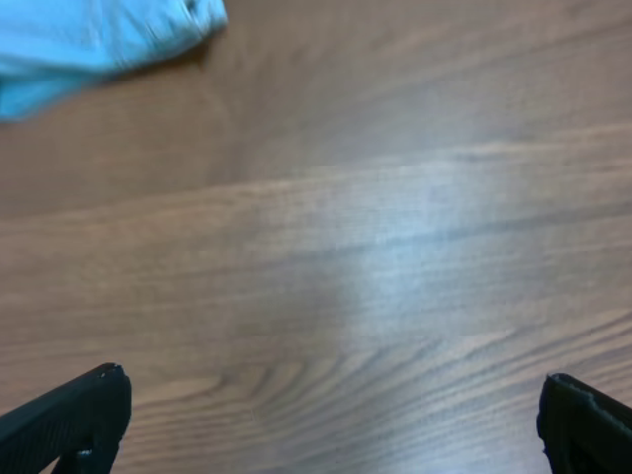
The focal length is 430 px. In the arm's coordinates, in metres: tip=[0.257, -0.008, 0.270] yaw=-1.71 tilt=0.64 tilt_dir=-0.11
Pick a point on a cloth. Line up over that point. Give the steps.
Cloth: pixel (9, 49)
Spot straight below the gripper: (343, 335)
Error right in the picture ≈ -0.285 m
Error up in the picture ≈ 0.237 m
Picture right, in the arm's axes = (cos(yaw), sin(yaw)) = (cos(-1.71), sin(-1.71)) = (-0.139, -0.990)
Picture up, in the arm's axes = (-sin(yaw), cos(yaw)) = (0.990, -0.139)
Move = error right · picture right + error up · picture up = -0.285 · (-0.139, -0.990) + 0.237 · (0.990, -0.139) = (0.274, 0.249) m
New position = tip + move = (0.257, -0.008) + (0.274, 0.249) = (0.531, 0.241) m
Length of the move = √(0.274² + 0.249²) = 0.370 m
Already lined up (within 0.02 m)? 0.370 ≥ 0.02, so no
